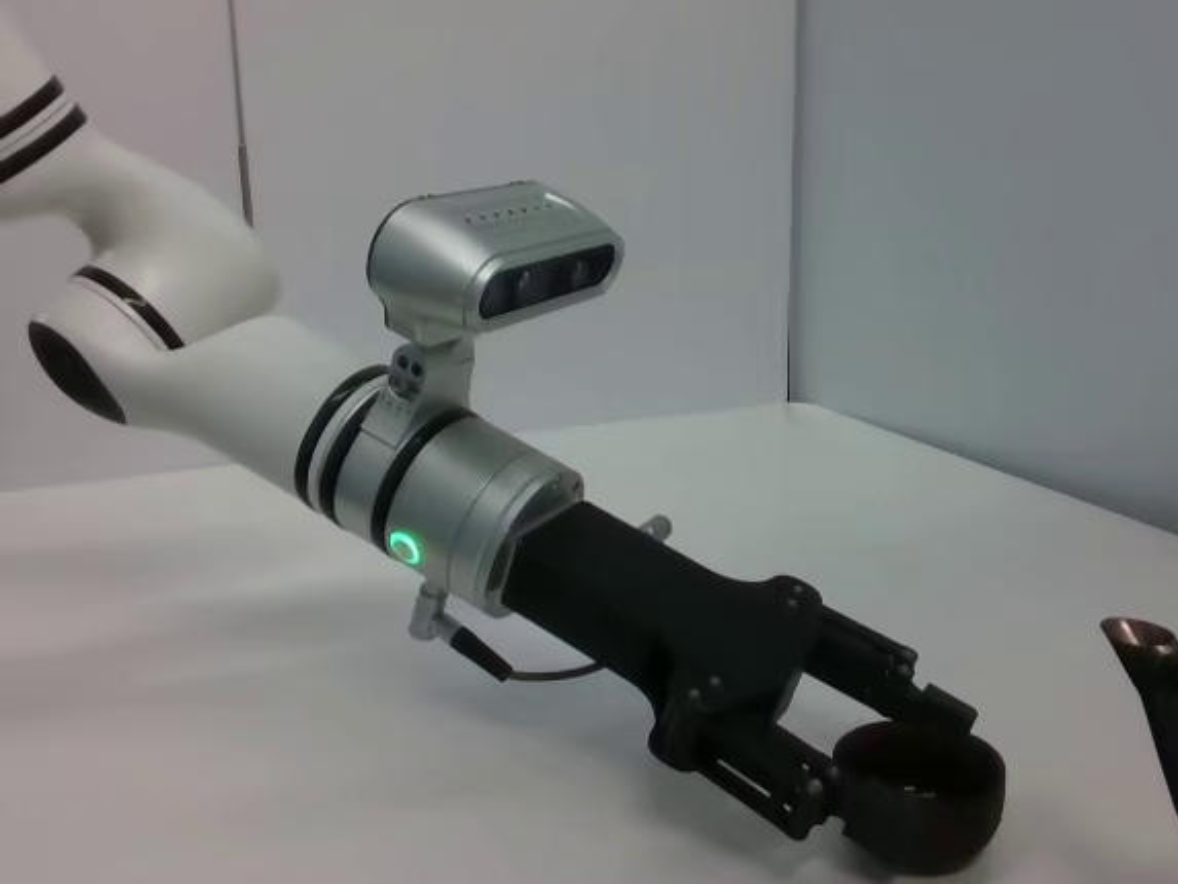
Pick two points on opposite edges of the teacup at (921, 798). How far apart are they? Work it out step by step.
Actual size ≈ 4.9 cm
Edges: (839, 798), (1004, 798)
Size in pixels = 1004 - 839 = 165 px
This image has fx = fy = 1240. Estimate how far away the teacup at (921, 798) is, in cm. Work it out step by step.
Distance from the camera = focal length × actual size / size in pixels = 1240 × 4.9 / 165 = 36.8 cm
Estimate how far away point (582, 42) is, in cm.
84.8
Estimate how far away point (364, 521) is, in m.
0.419
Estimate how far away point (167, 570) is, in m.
0.619
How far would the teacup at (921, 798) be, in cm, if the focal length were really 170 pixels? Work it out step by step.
Distance from the camera = focal length × actual size / size in pixels = 170 × 4.9 / 165 = 5.0 cm
